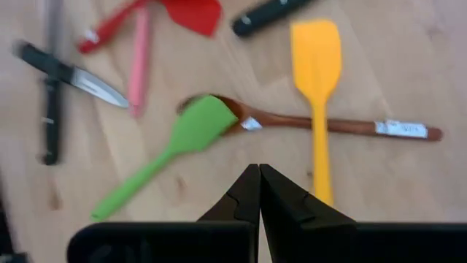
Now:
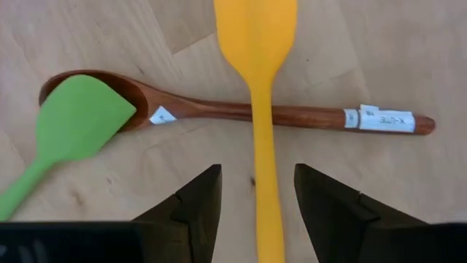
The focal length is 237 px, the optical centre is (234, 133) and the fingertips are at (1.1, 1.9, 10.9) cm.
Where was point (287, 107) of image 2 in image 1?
[336, 120]
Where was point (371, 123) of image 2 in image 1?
[394, 130]
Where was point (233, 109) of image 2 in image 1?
[299, 121]
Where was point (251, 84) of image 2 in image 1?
[312, 103]
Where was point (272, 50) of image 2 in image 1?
[327, 81]
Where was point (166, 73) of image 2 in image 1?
[256, 98]
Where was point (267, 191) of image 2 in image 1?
[323, 180]
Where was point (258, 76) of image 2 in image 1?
[317, 97]
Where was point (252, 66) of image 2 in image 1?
[315, 90]
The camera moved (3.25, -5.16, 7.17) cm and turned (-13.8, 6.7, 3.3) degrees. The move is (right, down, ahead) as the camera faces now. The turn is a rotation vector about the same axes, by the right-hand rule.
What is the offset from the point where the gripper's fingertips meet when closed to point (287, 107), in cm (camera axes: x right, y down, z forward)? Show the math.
In image 1: (336, 120)
Lens distortion: small
Corrected for the turn = (336, 120) rotated by (13.8, -6.7, -3.3) degrees = (306, 57)
Shift in y = 57 - 107 = -50 px
Pixels from centre = 57 - 133 = -76 px
Depth = (focal length × move down - pixels from centre × move ahead) / shift = (237 × (-5.16) - (-76) × 7.17) / (-50) = (-1222.92 - (-544.92)) / (-50) = -678 / (-50) = 13.6 cm
Right of the camera = (x - centre x) × depth / focal length = (287 - 234) × 13.6 / 237 = 3.0 cm
Down from the camera = (y - centre y) × depth / focal length = (107 - 133) × 13.6 / 237 = -1.5 cm
From the fingertips = (right, down, depth) - fingertips = (3.0, -1.5, 13.6) - (1.1, 1.9, 10.9) = (1.9, -3.4, 2.7) cm
Between the fingers? no
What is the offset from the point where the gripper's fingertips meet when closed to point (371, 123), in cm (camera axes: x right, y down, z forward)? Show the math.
In image 1: (394, 130)
Lens distortion: small
Corrected for the turn = (394, 130) rotated by (13.8, -6.7, -3.3) degrees = (359, 66)
Shift in y = 66 - 123 = -57 px
Pixels from centre = 66 - 133 = -67 px
Depth = (focal length × move down - pixels from centre × move ahead) / shift = (237 × (-5.16) - (-67) × 7.17) / (-57) = (-1222.92 - (-480.39)) / (-57) = -742.53 / (-57) = 13.0 cm
Right of the camera = (x - centre x) × depth / focal length = (371 - 234) × 13.0 / 237 = 7.5 cm
Down from the camera = (y - centre y) × depth / focal length = (123 - 133) × 13.0 / 237 = -0.5 cm
From the fingertips = (right, down, depth) - fingertips = (7.5, -0.5, 13.0) - (1.1, 1.9, 10.9) = (6.4, -2.4, 2.1) cm
Between the fingers? no
